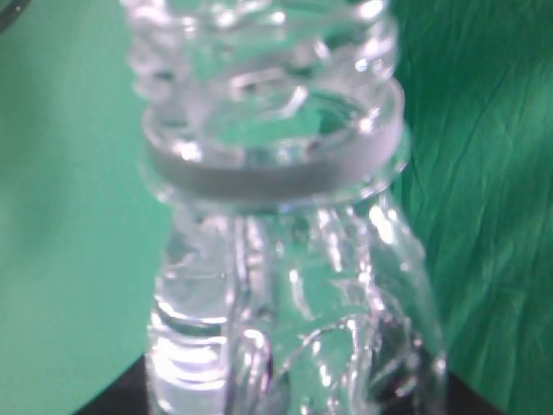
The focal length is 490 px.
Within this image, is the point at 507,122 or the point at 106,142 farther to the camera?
the point at 507,122

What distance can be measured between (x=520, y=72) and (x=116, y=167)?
1.128 ft

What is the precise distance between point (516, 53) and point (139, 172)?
0.339m

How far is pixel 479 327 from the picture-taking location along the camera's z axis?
391 mm

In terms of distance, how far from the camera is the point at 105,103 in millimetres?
214

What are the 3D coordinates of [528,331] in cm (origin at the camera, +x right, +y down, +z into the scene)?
(19.2, 9.4, 37.7)

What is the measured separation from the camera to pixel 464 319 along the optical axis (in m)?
0.396

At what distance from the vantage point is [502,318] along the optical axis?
0.386m

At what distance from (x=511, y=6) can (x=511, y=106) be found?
92 mm

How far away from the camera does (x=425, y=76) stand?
44.1cm

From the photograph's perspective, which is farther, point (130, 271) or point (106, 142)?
point (130, 271)

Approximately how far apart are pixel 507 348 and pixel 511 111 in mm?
190

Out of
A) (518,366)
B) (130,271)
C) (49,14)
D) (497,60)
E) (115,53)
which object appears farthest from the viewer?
(497,60)

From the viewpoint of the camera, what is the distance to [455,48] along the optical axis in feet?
1.428

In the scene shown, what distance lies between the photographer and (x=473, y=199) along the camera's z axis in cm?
40.8

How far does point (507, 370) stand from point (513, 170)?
0.515 feet

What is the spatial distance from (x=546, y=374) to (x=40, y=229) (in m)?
0.357

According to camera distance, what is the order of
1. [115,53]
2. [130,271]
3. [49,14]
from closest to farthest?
[49,14] < [115,53] < [130,271]

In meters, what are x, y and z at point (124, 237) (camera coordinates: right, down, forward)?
(-0.071, 0.014, 0.236)

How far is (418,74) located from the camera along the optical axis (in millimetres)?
444

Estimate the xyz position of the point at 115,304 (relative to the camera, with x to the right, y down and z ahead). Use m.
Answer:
(-0.076, 0.045, 0.238)

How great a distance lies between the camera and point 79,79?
0.201m

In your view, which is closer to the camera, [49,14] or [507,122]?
[49,14]
